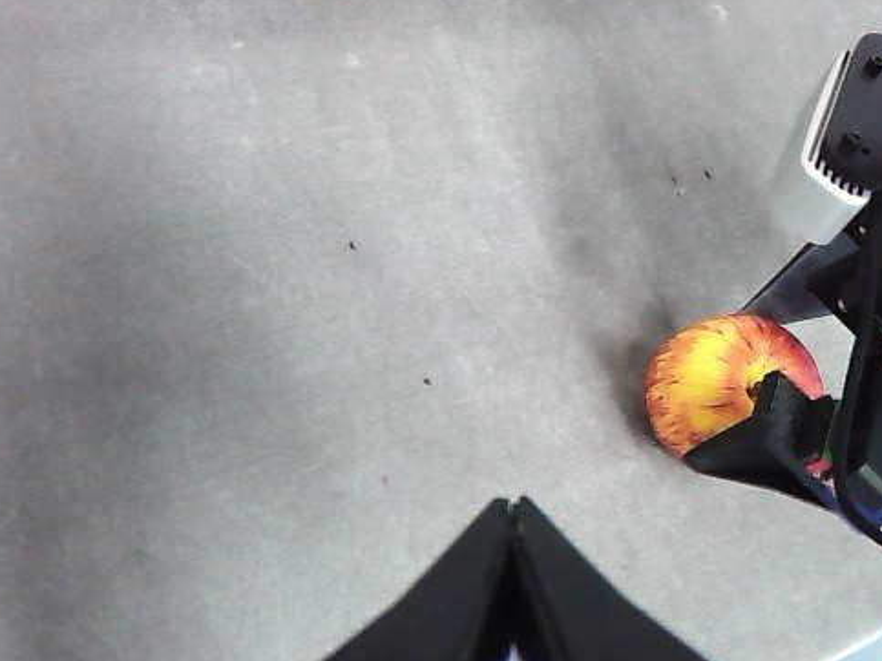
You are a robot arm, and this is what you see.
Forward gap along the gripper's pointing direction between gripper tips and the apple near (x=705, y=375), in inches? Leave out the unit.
8.8
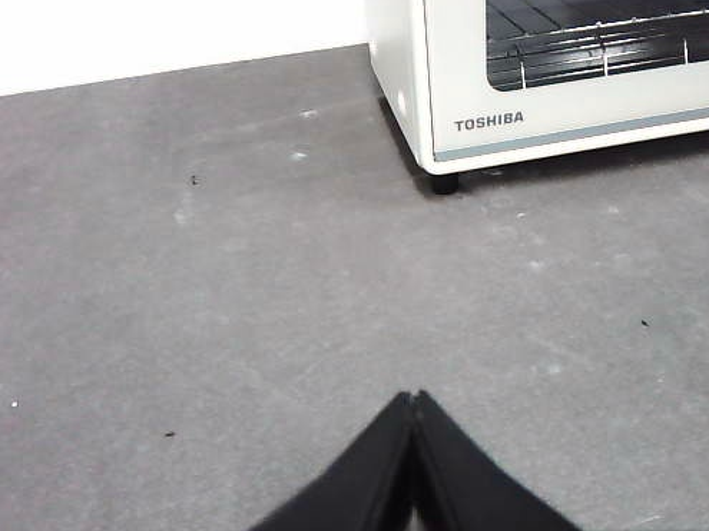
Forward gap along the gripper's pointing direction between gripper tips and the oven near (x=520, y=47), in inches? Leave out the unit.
10.8
